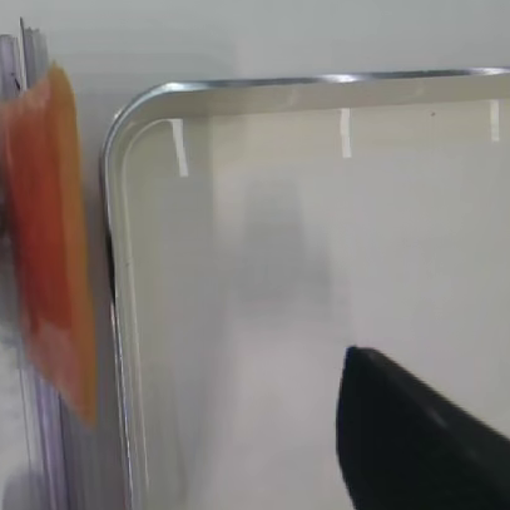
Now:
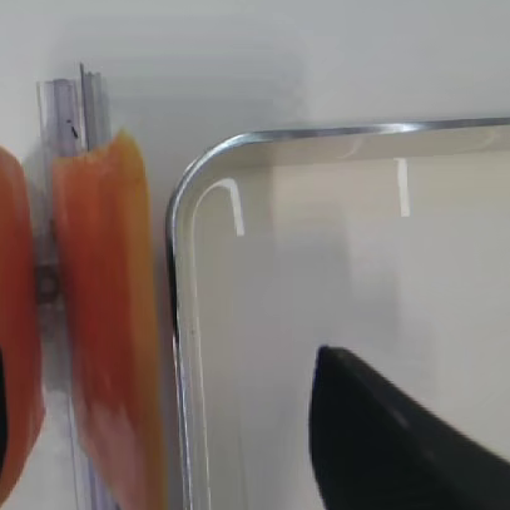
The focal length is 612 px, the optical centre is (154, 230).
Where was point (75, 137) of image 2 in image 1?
[18, 87]
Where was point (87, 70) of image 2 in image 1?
[27, 25]
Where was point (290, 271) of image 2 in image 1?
[214, 210]
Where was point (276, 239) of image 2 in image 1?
[202, 182]
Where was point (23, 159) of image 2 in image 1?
out of view
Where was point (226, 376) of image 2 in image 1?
[159, 304]
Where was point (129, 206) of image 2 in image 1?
[54, 123]
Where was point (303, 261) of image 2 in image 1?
[227, 201]
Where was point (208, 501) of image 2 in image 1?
[144, 414]
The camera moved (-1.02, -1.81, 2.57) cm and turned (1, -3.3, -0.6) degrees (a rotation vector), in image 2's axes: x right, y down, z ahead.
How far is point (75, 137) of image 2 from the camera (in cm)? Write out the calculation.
Same point in image 1: (18, 87)
Lens distortion: small
Corrected for the turn = (18, 87) rotated by (-1, 3.3, 0.6) degrees = (56, 99)
Disparity in y = 99 - 137 = -38 px
Pixels from centre = 99 - 230 = -131 px
Depth = (focal length * move down - pixels from centre * move ahead) / disparity = (612 * (-1.81) - (-131) * 2.57) / (-38) = (-1107.72 - (-336.67)) / (-38) = -771.05 / (-38) = 20.3 cm
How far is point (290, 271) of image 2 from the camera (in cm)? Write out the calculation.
Same point in image 1: (214, 210)
Lens distortion: small
Corrected for the turn = (214, 210) rotated by (-1, 3.3, 0.6) degrees = (250, 221)
Disparity in y = 221 - 271 = -50 px
Pixels from centre = 221 - 230 = -9 px
Depth = (focal length * move down - pixels from centre * move ahead) / disparity = (612 * (-1.81) - (-9) * 2.57) / (-50) = (-1107.72 - (-23.13)) / (-50) = -1084.59 / (-50) = 21.7 cm
